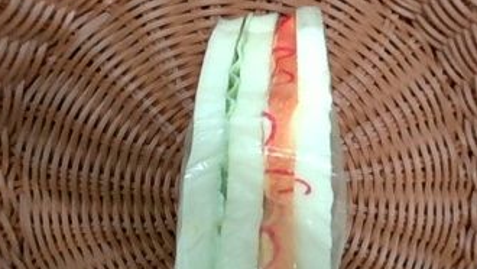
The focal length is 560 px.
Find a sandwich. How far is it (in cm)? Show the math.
Pixel: (256, 230)
Edges: (179, 219), (344, 235)
Span in pixels = sqrt((344 - 179)^2 + (235 - 219)^2) = 166 px
Actual span: about 5.2 cm
Distance = focal length * actual span / span in pixels = 560 * 5.2 / 166 = 17.5 cm
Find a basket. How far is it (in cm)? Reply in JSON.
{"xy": [18, 136], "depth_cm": 26.3}
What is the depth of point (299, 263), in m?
0.16
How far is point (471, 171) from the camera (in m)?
0.27
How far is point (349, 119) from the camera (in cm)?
26.3
